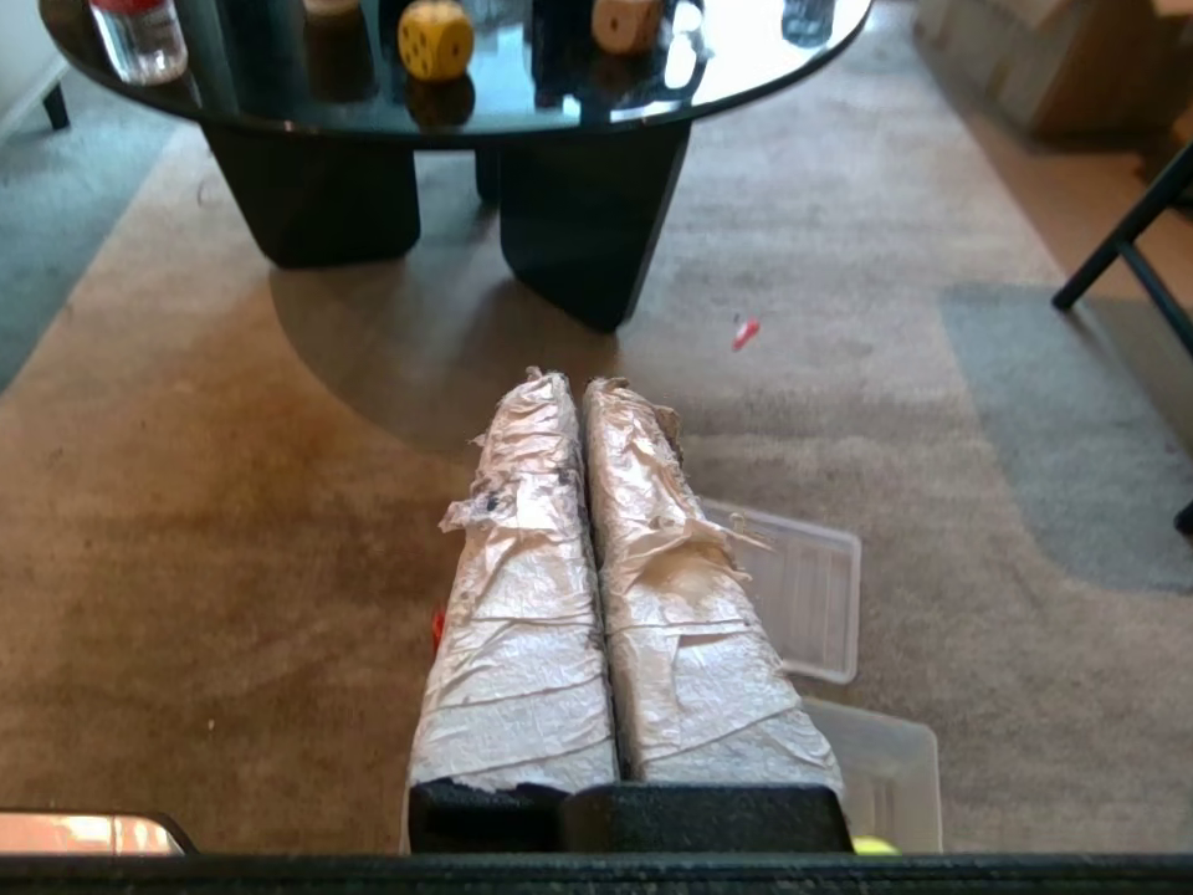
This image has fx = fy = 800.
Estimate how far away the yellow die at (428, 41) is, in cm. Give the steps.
Real size ≈ 6.5 cm
Opposite edges: (398, 41), (474, 41)
Apparent size = 474 − 398 = 76 px
Depth = focal length × real size ÷ apparent size = 800 × 6.5 ÷ 76 = 68.4 cm
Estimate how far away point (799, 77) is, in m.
0.740
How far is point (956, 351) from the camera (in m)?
1.107
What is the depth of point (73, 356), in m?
1.107
